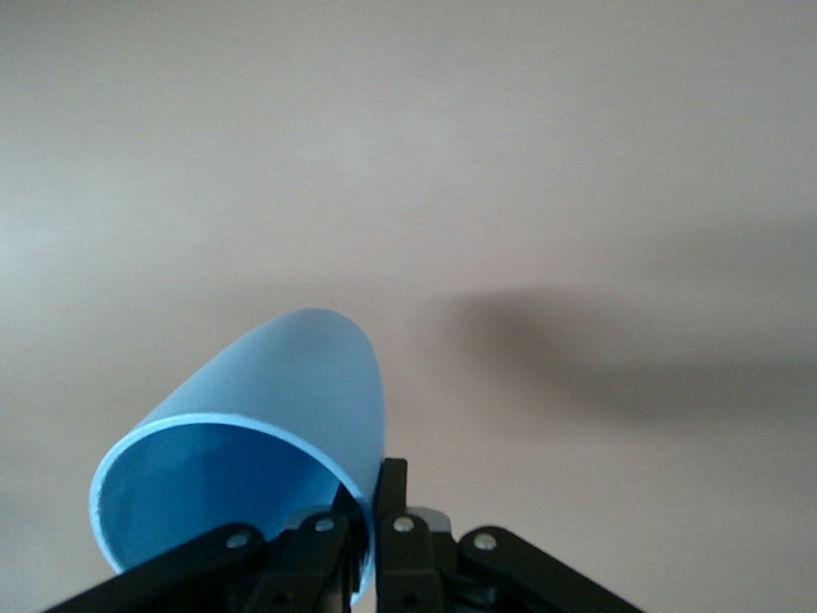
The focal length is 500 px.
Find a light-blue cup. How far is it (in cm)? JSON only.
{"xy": [253, 443], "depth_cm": 19.3}
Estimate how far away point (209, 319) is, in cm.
40.6
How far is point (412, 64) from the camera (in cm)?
29.6
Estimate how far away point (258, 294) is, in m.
0.380
